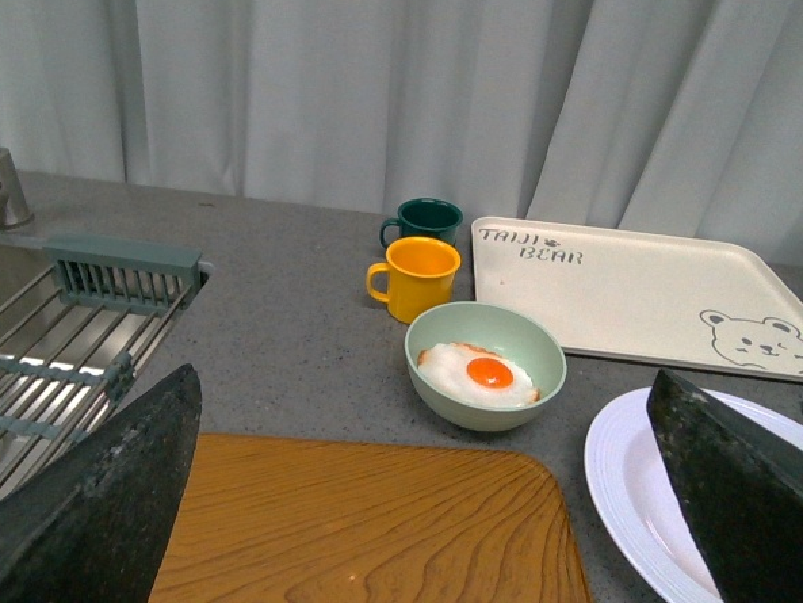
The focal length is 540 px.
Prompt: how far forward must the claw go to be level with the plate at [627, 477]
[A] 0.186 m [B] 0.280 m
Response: [A] 0.186 m

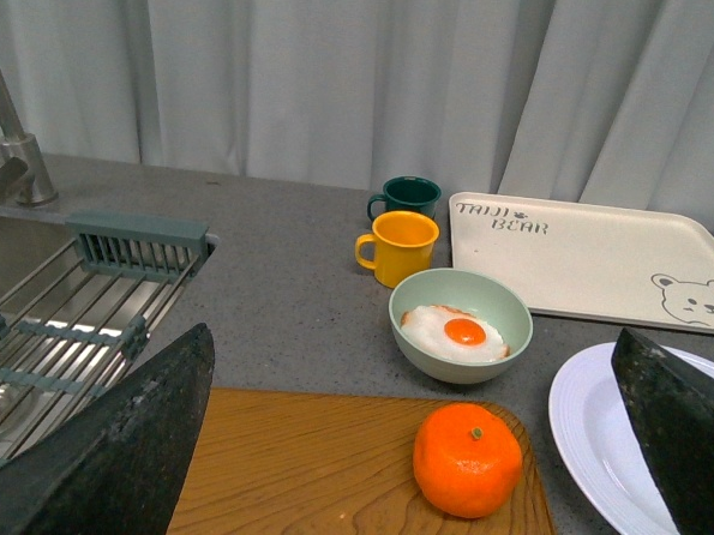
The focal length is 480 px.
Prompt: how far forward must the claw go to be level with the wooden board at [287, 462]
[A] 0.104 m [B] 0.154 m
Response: [B] 0.154 m

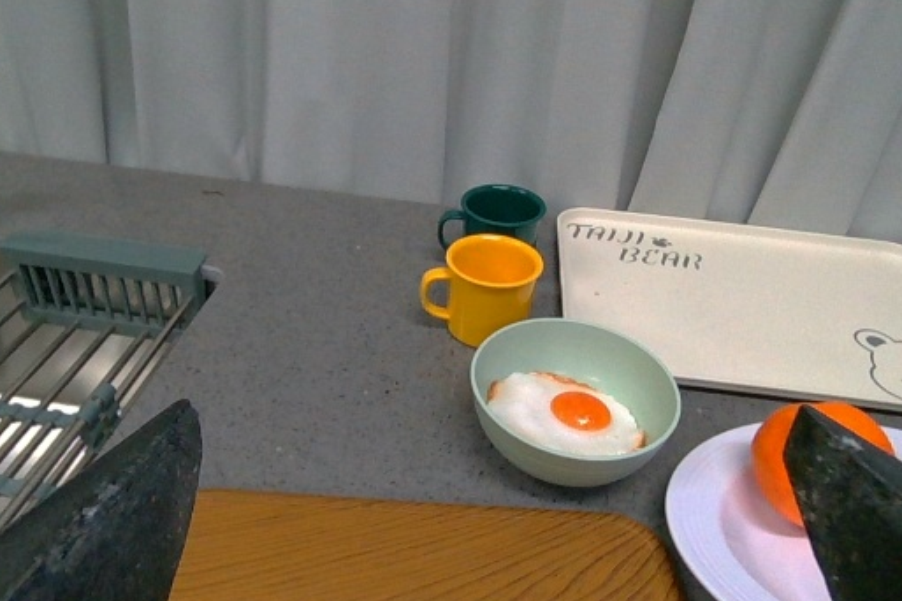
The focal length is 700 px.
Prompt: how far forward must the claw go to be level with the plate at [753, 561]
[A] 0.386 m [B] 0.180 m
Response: [B] 0.180 m

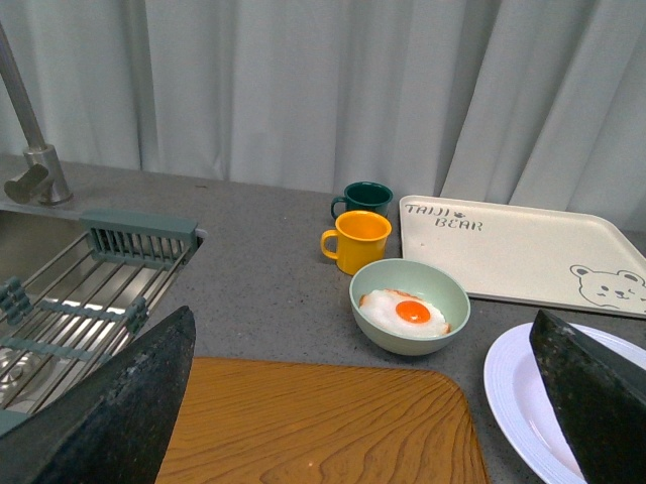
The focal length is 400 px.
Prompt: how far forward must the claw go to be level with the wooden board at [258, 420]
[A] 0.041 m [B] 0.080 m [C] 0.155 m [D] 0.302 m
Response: [C] 0.155 m

